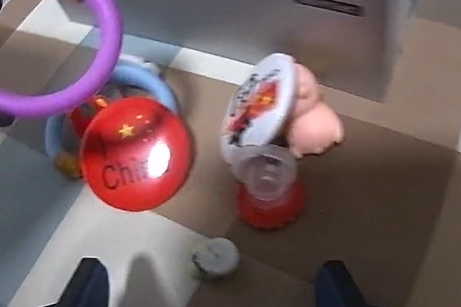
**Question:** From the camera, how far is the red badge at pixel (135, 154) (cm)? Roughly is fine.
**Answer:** 15

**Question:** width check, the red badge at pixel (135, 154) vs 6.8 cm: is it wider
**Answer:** Nope

